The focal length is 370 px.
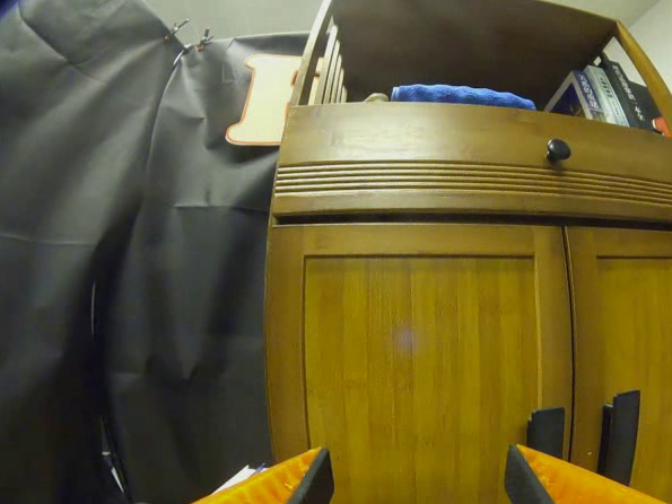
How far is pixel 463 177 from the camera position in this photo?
12.29 inches

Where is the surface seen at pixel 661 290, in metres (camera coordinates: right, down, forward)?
(0.326, 0.037, 0.255)

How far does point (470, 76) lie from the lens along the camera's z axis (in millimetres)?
700

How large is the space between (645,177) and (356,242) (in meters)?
0.334

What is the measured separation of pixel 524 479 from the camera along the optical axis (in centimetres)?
9.6

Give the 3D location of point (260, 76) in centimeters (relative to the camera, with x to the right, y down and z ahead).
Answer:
(-21.1, -49.4, 79.5)

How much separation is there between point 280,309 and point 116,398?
1.484 ft

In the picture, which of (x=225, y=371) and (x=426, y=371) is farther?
(x=225, y=371)

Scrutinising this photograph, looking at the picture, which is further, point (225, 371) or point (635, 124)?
point (225, 371)

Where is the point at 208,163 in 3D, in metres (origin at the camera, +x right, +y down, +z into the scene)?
(-0.286, -0.220, 0.740)

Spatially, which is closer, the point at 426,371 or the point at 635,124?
the point at 426,371

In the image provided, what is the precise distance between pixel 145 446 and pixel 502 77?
1129 millimetres

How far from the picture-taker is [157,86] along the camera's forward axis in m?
0.698

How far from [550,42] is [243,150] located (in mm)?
701

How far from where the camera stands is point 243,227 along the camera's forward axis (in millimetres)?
707

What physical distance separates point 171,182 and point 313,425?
627mm

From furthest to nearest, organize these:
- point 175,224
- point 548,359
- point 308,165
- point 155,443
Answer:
1. point 175,224
2. point 155,443
3. point 308,165
4. point 548,359

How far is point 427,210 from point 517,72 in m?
0.632

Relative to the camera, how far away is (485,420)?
0.827 ft

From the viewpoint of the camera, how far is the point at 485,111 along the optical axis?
33.9cm

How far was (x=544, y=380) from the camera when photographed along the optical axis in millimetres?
253

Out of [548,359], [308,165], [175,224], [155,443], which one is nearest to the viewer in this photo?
[548,359]

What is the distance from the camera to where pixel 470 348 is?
0.271 metres
